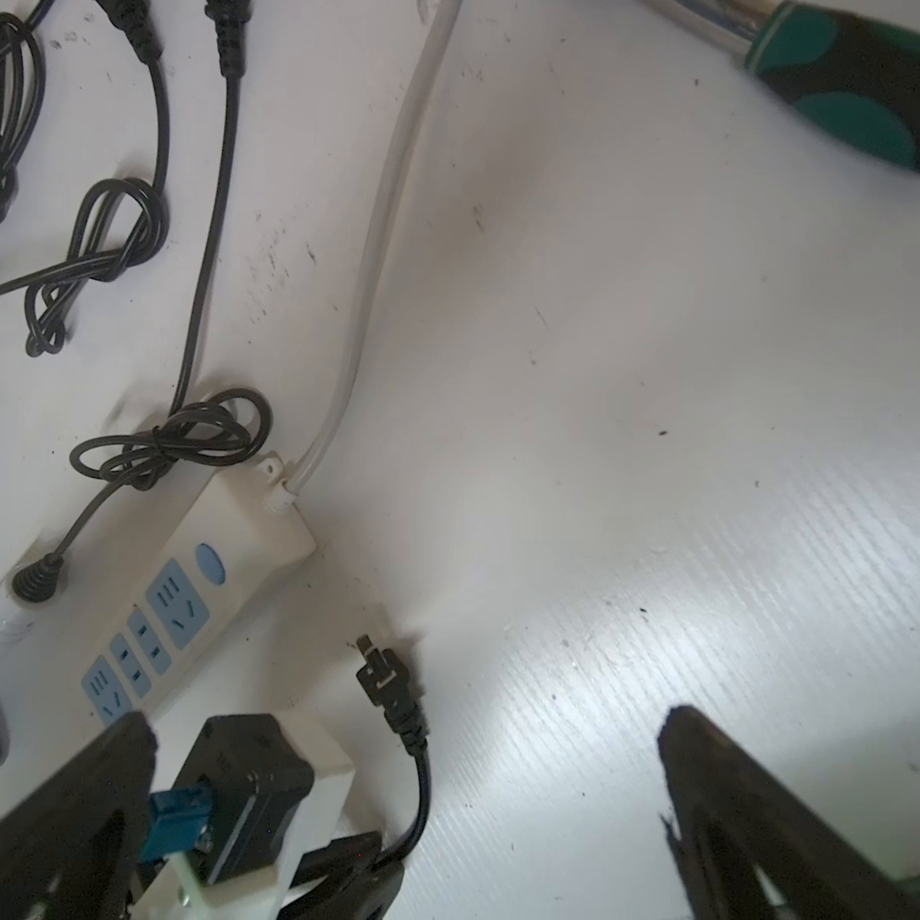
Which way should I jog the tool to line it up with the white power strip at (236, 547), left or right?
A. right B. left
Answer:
B. left
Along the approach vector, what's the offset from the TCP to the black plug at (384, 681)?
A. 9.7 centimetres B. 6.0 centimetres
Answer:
A. 9.7 centimetres
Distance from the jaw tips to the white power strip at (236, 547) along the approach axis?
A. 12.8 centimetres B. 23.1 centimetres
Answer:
A. 12.8 centimetres
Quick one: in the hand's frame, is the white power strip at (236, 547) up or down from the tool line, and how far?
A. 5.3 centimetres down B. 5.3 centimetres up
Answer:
A. 5.3 centimetres down
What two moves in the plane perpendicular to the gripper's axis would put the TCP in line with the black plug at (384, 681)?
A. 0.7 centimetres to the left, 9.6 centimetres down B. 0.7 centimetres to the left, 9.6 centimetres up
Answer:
A. 0.7 centimetres to the left, 9.6 centimetres down
